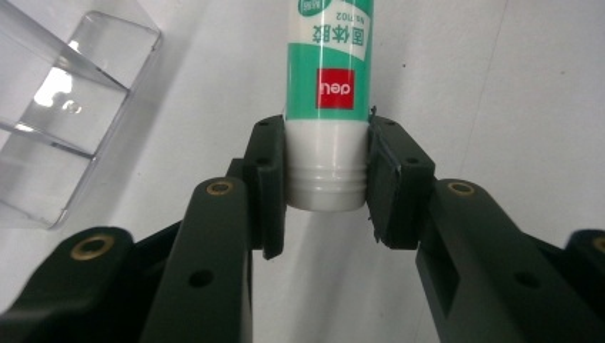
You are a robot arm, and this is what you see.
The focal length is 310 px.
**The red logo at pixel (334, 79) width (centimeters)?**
1.0 cm.

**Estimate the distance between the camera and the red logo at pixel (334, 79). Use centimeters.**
8.5 cm.

